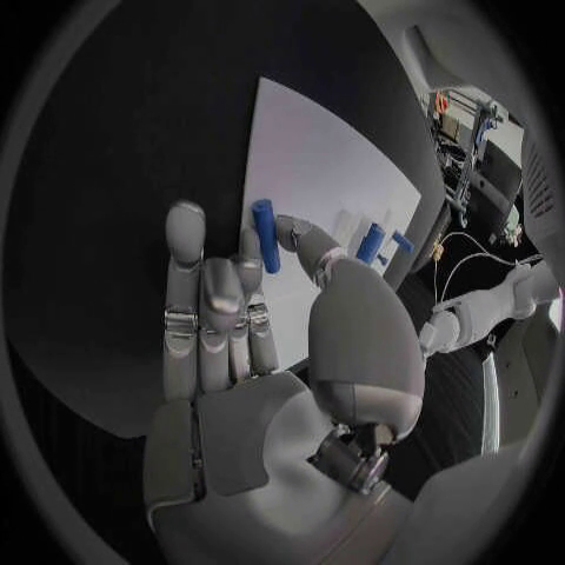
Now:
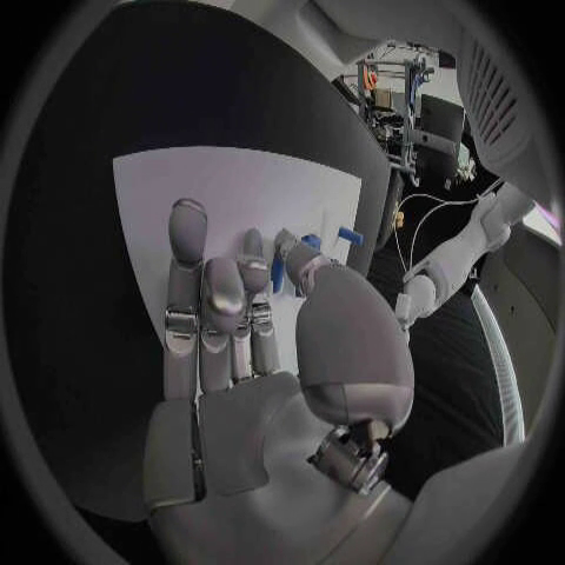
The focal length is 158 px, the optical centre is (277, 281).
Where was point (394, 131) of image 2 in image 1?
[454, 163]
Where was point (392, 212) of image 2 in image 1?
[433, 242]
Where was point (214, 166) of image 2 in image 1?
[327, 126]
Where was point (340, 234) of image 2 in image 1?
[394, 235]
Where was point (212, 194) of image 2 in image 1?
[320, 147]
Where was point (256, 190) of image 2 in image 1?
[349, 161]
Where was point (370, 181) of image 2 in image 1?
[426, 200]
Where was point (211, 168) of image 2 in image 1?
[324, 126]
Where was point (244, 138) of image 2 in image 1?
[351, 115]
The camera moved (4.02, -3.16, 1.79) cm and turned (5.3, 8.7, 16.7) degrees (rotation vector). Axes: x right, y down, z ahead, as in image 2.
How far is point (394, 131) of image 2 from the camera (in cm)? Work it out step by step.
In image 1: (454, 163)
Lens distortion: too large to triangulate
Estimated depth ≈ 115.0 cm
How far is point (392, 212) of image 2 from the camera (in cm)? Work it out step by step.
In image 1: (433, 242)
Lens distortion: too large to triangulate
Estimated depth ≈ 125.5 cm
